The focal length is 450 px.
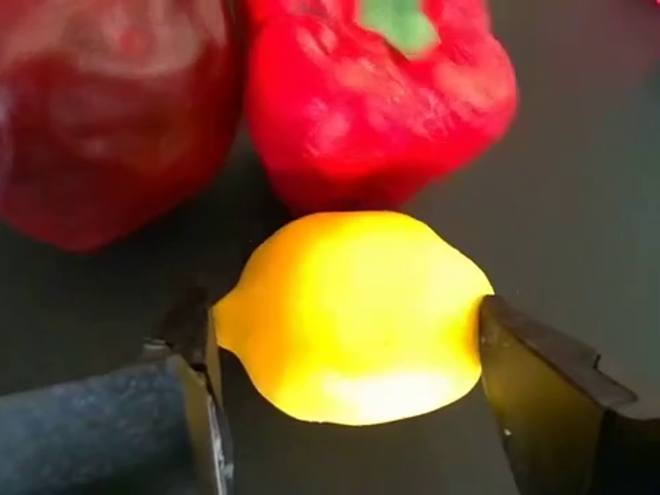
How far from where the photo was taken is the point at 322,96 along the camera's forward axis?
0.293ft

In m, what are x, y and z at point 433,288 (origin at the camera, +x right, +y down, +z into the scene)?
(0.023, 0.009, 0.097)

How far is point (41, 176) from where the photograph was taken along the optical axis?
0.082m

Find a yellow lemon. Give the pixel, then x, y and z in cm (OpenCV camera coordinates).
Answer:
[351, 315], at (0.4, 1.4, 9.1)

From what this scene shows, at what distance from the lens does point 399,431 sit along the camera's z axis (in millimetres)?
128

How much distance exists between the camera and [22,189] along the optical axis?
0.273 feet

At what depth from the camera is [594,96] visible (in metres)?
0.204

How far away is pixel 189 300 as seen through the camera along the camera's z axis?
9.3cm

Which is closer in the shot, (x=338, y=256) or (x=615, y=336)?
(x=338, y=256)

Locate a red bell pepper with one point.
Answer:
(373, 90)

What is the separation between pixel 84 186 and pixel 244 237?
0.200ft

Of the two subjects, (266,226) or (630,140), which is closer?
(266,226)

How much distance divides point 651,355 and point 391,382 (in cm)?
11.9

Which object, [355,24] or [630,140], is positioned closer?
[355,24]

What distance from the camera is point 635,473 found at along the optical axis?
0.054m

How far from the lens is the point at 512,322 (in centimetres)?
8.5

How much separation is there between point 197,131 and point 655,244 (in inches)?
7.04

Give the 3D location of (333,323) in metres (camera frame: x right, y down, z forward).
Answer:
(0.001, 0.015, 0.090)

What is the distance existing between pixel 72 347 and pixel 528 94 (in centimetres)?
19.9

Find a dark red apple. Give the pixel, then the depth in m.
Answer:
[66, 112], 0.076 m
